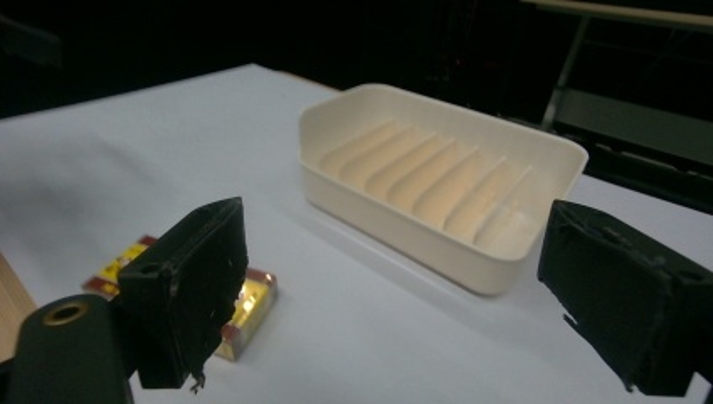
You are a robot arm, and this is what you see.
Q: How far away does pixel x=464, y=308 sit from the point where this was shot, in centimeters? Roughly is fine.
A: 28 cm.
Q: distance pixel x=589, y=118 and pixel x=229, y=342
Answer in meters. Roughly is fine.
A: About 1.78 m, straight-line.
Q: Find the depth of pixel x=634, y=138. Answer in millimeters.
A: It's 1496 mm away.
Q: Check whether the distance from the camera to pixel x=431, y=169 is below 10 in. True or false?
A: False.
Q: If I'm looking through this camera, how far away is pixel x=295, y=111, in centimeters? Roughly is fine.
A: Its depth is about 57 cm.
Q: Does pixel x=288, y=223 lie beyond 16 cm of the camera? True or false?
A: True.
